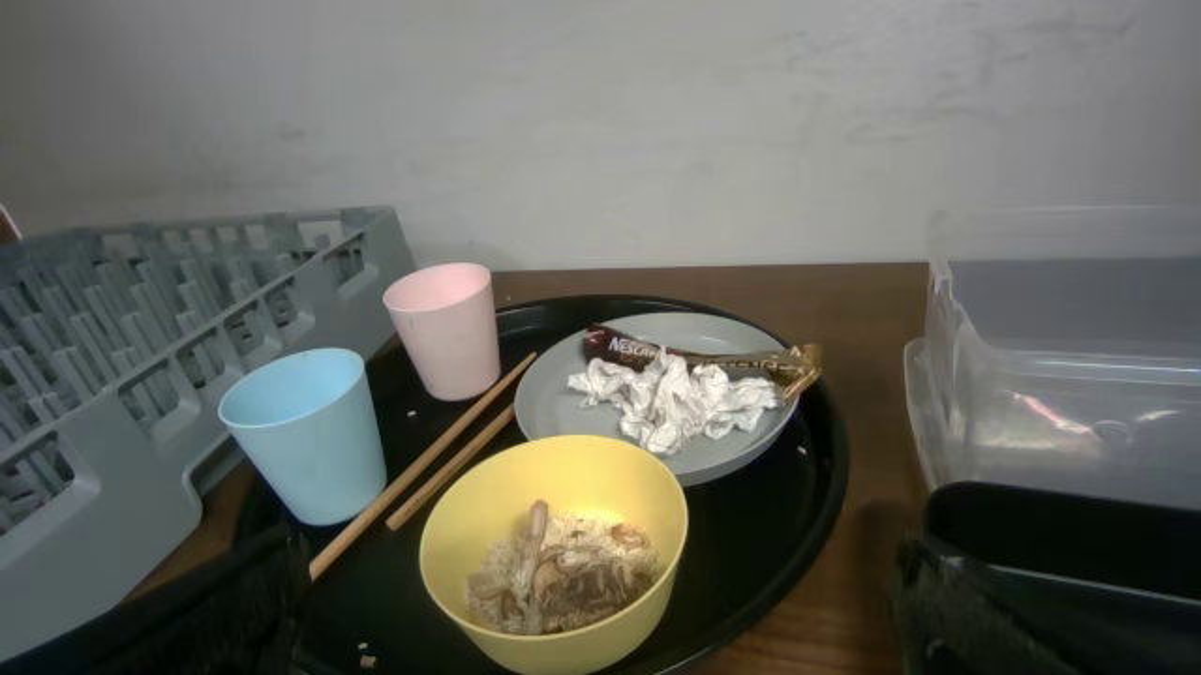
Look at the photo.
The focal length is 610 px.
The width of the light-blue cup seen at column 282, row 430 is 3 inches.
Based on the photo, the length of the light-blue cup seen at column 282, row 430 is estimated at 4 inches.
